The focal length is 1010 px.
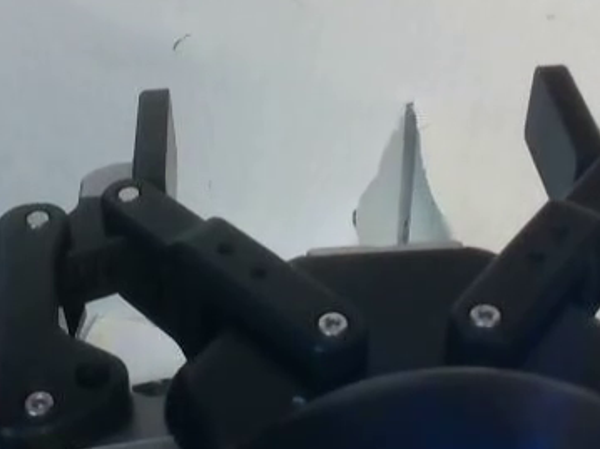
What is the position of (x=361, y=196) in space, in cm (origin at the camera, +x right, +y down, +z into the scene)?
(4.4, -2.0, 73.1)

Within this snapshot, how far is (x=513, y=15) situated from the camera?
0.627 meters

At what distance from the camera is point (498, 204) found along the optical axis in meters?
0.740

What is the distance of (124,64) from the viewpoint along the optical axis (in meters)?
0.653

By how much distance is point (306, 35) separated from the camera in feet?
2.090

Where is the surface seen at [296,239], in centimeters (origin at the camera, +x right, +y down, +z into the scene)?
(-0.2, 1.1, 76.7)

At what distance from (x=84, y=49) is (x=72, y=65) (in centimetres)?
1.7

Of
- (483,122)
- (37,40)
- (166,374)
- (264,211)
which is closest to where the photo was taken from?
(37,40)

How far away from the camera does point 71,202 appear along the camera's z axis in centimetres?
74.7

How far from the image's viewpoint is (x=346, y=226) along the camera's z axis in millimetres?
756

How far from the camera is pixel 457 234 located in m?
0.759

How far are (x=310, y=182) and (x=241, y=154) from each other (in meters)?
0.055

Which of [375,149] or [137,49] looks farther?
[375,149]

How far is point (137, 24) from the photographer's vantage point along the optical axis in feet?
2.072

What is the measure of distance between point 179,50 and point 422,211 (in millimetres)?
213

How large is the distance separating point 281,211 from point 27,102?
19.8 centimetres

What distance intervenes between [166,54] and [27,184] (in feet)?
0.532

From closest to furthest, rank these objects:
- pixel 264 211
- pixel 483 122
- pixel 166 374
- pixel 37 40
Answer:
pixel 37 40 → pixel 483 122 → pixel 264 211 → pixel 166 374

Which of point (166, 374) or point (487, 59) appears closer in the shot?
point (487, 59)

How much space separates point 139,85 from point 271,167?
0.112 metres

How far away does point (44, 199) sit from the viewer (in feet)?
2.438

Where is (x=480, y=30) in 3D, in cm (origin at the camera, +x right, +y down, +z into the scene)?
(11.0, -11.9, 63.5)

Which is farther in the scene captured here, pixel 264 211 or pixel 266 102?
pixel 264 211
